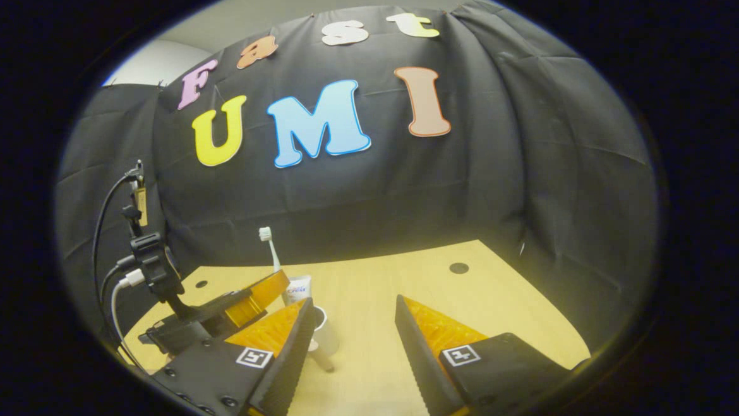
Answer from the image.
**does the camera sit more than 100 millimeters from the toothpaste at x=297, y=289**
yes

**Next, the distance between the cup at x=325, y=332 and the point at x=219, y=291. Measure in millimetres. Just the number.**
454

**Compared with the point at x=261, y=163, is the cup at x=325, y=332 farther from the camera?**
no

**How far away from the viewer does the point at x=219, y=291 sit, in millimetres? Just the number.**
451

